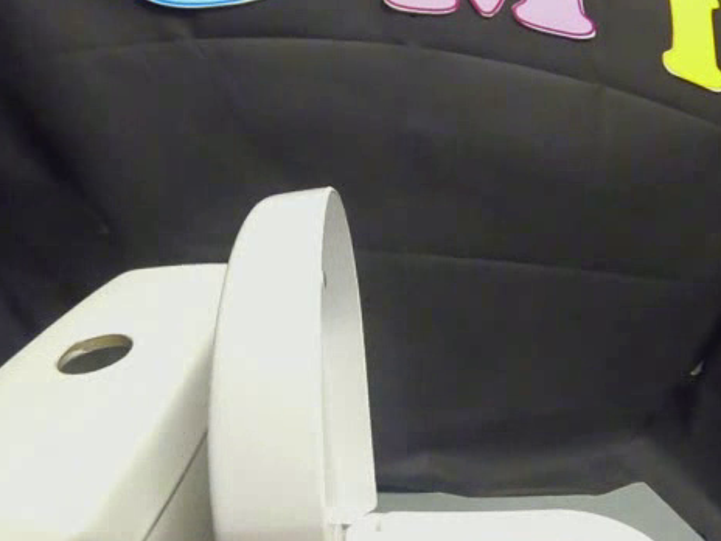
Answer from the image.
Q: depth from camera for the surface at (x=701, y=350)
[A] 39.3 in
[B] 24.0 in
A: A
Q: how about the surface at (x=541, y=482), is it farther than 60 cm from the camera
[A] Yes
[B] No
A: A
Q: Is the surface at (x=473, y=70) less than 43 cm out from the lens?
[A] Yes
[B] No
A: B
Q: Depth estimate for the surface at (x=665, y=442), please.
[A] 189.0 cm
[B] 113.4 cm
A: B
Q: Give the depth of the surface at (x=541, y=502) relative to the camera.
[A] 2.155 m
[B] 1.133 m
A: B
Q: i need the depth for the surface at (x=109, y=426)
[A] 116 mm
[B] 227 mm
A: B
